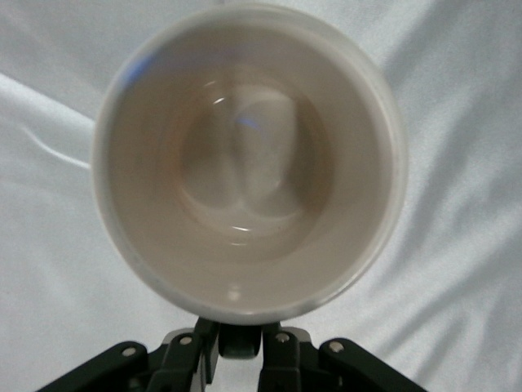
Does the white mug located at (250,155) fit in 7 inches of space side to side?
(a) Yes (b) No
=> (a) Yes
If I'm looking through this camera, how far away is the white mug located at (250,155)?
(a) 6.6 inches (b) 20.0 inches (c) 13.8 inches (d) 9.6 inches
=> (a) 6.6 inches
